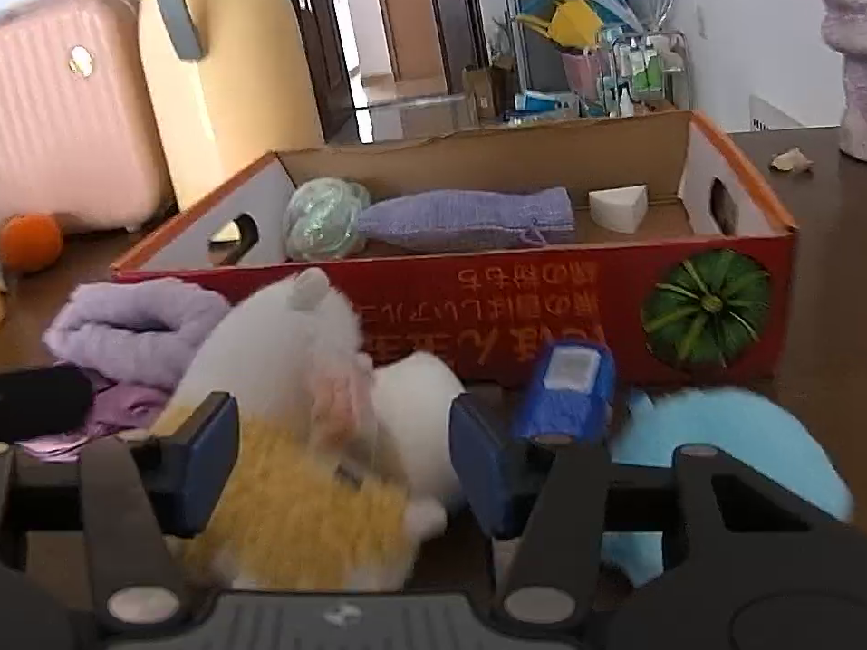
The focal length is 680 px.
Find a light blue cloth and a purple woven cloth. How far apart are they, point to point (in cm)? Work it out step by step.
Light blue cloth: at (738, 423), depth ~ 18.6 cm
Purple woven cloth: at (446, 218), depth ~ 41.9 cm
Offset in the image plane ~ 9.8 cm
Depth offset = 41.9 - 18.6 = 23.3 cm
Total distance = sqrt(offset in the image plane**2 + depth offset**2) = sqrt(9.8**2 + 23.3**2) = 25.3 cm
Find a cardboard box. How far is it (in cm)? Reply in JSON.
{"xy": [486, 312], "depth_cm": 28.4}
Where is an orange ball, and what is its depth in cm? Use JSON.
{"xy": [28, 243], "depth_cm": 58.4}
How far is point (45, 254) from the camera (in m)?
0.594
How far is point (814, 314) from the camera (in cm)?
29.2
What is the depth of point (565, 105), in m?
2.763
